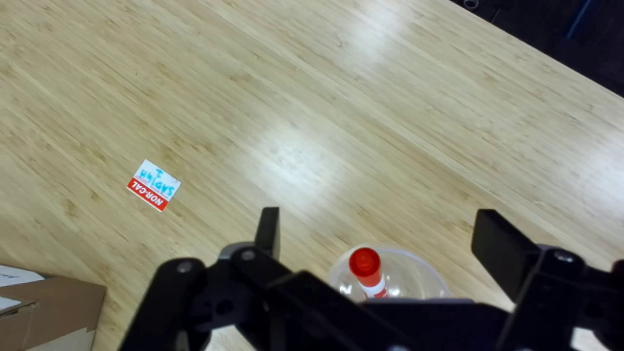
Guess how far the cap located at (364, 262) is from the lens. 20.3 cm.
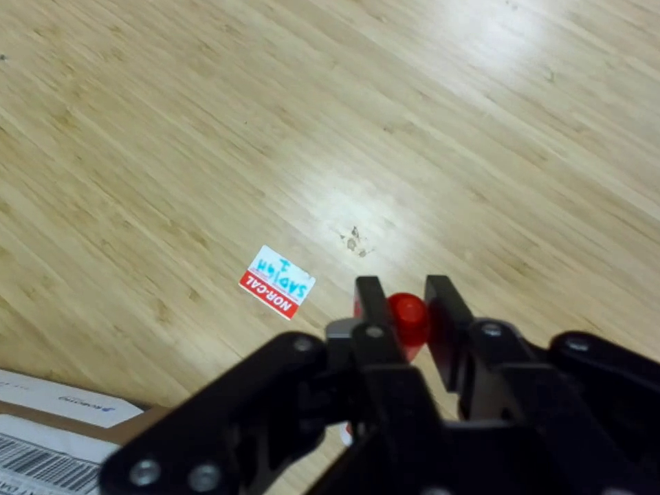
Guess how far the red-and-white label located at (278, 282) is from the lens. 38.6 cm.
